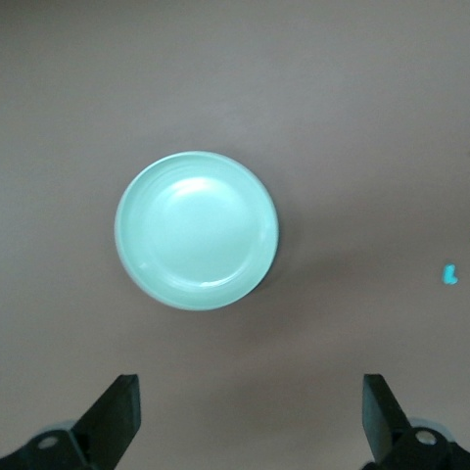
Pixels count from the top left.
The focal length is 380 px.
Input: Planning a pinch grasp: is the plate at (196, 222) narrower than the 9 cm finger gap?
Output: Nope
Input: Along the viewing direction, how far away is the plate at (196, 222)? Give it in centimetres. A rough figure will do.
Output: 49 cm
